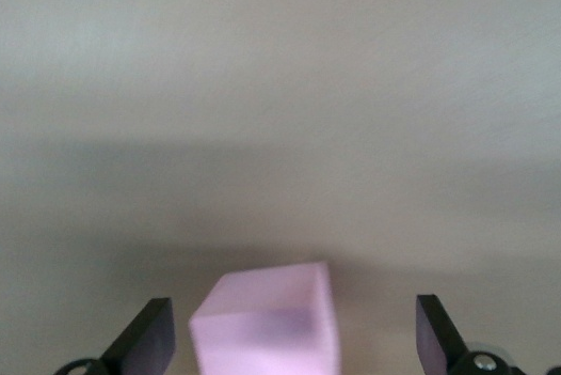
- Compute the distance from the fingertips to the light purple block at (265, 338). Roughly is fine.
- 2 cm
